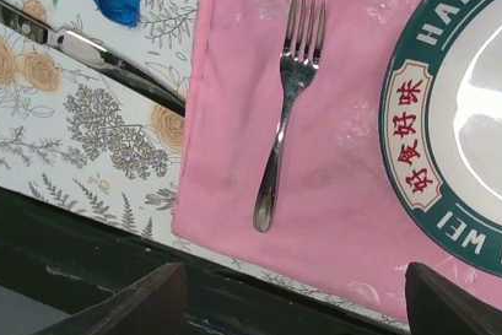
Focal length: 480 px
jaw tip to the cloth at (343, 237) distance: 18.4 cm
the knife at (73, 43) left-right offset from the fingertips: 14.6 cm to the left
fingers to the fork at (300, 61) forward along the tool axis: 16.3 cm
